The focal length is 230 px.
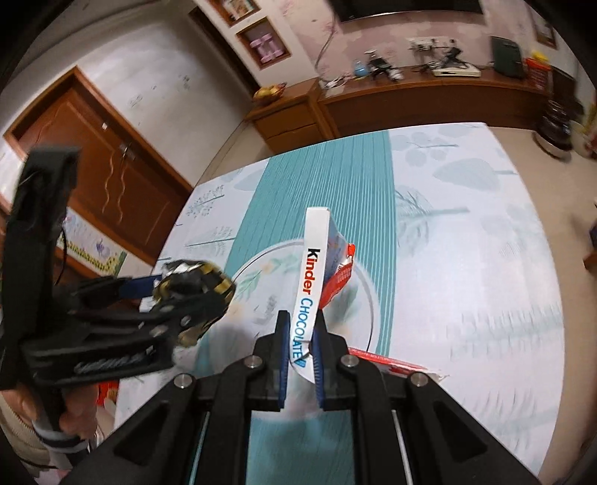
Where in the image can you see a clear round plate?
(369,299)

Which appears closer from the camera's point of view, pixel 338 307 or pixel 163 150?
pixel 338 307

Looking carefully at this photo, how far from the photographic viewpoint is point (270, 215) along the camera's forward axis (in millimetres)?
331

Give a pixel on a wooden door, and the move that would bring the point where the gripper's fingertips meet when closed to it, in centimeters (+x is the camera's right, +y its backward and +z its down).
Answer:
(112, 168), offset (-170.2, -131.1, -84.4)

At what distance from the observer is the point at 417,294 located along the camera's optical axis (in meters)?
0.183

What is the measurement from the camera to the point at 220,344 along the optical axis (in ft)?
0.837

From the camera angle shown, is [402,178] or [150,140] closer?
[402,178]

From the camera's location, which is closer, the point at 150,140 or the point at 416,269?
the point at 416,269

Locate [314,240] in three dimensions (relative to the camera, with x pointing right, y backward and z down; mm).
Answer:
(8, -114, -8)

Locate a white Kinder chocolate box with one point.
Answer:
[313, 269]

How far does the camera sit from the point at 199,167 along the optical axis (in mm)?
2216

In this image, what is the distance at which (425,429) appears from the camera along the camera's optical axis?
0.144 feet

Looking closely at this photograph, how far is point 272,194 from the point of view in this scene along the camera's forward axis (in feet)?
1.163

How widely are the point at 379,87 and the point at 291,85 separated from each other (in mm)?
692

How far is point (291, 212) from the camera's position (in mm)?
312

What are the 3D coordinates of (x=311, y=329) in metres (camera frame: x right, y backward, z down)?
(0.006, -0.106, 0.035)

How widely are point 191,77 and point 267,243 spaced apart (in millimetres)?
2923

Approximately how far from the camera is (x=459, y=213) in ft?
0.646

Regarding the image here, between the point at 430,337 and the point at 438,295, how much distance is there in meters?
0.038

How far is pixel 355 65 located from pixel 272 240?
5.668ft
